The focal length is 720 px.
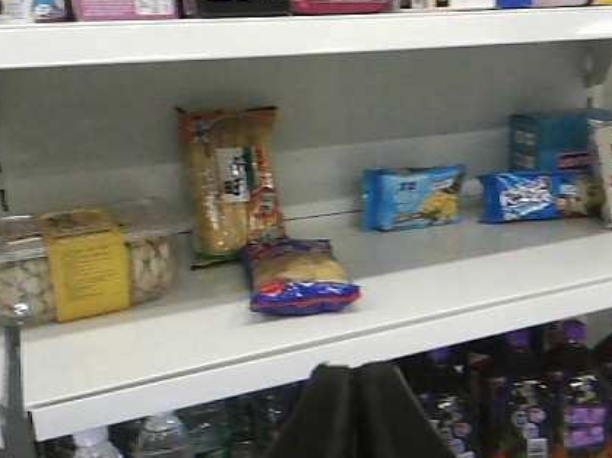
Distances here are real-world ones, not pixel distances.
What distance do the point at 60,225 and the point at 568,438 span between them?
2.199 feet

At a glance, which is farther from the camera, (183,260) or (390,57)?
(390,57)

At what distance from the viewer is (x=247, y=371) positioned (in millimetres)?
665

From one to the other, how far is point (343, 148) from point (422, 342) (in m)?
0.407

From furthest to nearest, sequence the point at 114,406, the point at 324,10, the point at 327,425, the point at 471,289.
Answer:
the point at 471,289
the point at 324,10
the point at 114,406
the point at 327,425

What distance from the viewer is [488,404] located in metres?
0.911

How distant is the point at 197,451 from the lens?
0.841 meters

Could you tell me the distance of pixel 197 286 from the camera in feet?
2.802

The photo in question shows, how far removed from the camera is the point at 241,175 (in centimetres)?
92.3

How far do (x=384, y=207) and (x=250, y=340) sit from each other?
14.40 inches

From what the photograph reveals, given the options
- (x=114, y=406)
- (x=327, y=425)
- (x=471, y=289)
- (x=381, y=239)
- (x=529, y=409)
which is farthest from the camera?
(x=381, y=239)

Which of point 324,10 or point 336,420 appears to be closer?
point 336,420

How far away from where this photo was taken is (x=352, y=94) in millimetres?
1034

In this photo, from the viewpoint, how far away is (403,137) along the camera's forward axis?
42.47 inches

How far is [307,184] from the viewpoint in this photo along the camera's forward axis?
104.2 cm

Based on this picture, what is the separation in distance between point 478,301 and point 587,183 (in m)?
0.387

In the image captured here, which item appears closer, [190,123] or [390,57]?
[190,123]

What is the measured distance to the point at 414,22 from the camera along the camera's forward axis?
643mm

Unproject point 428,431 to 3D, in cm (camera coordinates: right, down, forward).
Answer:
(1.6, 2.6, 9.3)

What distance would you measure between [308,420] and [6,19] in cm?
64.8

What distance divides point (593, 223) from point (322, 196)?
1.274 feet

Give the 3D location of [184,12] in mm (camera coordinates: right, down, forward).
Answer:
(-108, -195, 663)

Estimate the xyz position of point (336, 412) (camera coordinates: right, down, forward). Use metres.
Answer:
(0.004, 0.025, 0.097)
